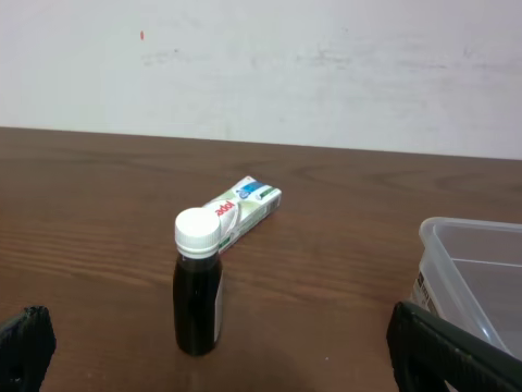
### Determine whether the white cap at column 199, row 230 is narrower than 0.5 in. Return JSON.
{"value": false}

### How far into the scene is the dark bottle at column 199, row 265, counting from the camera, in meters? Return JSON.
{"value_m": 0.234}

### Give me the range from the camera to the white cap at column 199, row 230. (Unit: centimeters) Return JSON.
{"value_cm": 22.7}

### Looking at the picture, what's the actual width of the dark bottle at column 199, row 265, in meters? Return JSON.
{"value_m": 0.034}

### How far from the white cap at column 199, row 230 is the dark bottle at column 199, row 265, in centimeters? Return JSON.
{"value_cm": 2.4}

